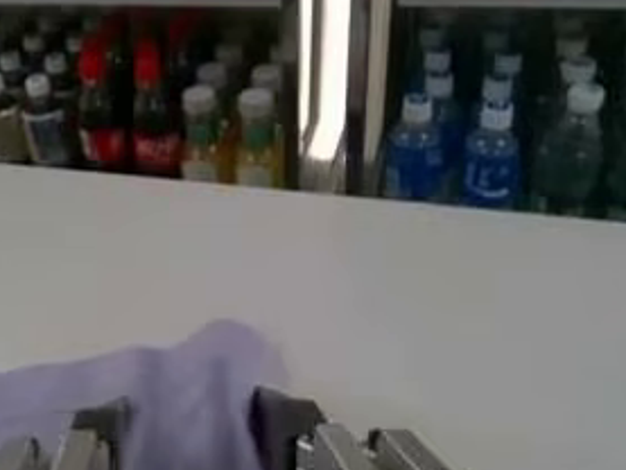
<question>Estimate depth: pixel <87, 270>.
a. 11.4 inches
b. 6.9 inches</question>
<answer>a.</answer>
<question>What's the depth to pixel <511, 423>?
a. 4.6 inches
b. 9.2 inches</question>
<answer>b.</answer>
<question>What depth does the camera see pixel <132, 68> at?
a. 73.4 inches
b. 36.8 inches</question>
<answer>b.</answer>
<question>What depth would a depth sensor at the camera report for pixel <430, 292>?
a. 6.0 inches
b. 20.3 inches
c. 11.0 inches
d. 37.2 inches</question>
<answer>c.</answer>
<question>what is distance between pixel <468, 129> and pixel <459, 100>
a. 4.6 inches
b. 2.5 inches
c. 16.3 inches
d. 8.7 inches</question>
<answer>b.</answer>
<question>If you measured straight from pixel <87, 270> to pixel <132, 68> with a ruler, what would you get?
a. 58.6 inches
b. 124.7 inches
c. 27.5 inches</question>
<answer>c.</answer>
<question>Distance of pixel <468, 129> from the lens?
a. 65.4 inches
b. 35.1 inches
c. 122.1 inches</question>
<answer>b.</answer>
